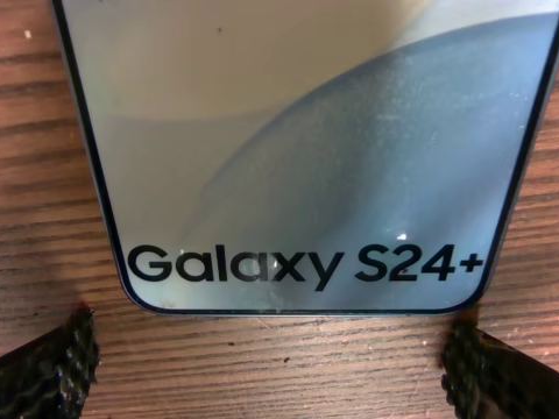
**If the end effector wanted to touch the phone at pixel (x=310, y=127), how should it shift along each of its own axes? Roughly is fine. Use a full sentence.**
In gripper coordinates, the offset from the fingertips to the phone at pixel (x=310, y=127) is 1 cm right, 6 cm up and 1 cm back.

